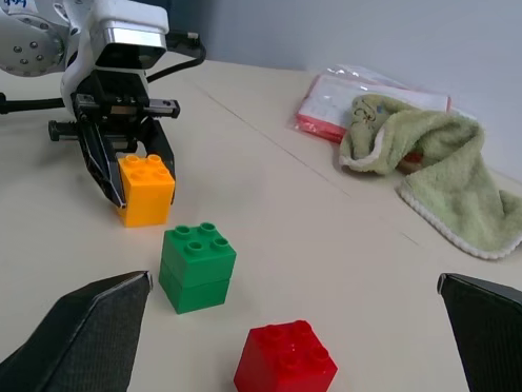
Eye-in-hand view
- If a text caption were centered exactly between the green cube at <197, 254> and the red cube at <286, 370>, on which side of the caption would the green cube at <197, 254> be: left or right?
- Left
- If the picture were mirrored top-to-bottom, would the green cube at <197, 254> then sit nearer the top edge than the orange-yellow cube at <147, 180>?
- Yes
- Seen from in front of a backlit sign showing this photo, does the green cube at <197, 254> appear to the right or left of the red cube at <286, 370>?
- Left
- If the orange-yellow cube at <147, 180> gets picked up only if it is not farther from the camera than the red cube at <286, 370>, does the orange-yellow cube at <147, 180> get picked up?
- No
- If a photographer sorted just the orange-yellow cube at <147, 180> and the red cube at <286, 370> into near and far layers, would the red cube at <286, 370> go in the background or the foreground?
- The foreground
